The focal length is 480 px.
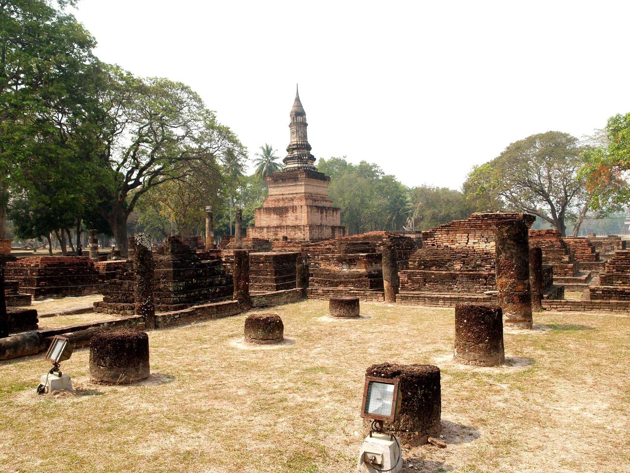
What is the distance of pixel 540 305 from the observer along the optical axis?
36.9 feet

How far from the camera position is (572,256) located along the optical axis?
2172 cm

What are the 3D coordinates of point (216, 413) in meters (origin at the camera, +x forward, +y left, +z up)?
(4.86, 1.00, -1.79)

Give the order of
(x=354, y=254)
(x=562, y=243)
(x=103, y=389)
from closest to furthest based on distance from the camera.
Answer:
(x=103, y=389), (x=354, y=254), (x=562, y=243)

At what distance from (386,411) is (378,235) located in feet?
59.0

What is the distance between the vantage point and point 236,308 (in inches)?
481

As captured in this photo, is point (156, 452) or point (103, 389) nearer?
point (156, 452)

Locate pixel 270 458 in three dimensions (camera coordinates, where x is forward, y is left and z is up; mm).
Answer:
(3826, 354, -1773)

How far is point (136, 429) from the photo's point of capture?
4.41m

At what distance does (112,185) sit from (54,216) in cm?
631

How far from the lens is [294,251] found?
67.5ft

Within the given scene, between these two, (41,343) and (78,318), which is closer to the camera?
(41,343)

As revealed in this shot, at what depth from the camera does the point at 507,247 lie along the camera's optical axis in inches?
369

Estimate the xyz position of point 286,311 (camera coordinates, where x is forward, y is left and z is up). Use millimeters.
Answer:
(12586, 760, -1969)

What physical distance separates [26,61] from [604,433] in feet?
82.4

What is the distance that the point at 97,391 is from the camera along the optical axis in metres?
5.59

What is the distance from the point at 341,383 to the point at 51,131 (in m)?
21.5

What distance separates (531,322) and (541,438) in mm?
5462

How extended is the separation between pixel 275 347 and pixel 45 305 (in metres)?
9.12

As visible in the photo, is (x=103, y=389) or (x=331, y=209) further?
(x=331, y=209)

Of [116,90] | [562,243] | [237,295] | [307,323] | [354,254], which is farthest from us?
[116,90]

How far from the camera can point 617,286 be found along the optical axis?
11.6 m

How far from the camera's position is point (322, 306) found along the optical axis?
13.4 meters
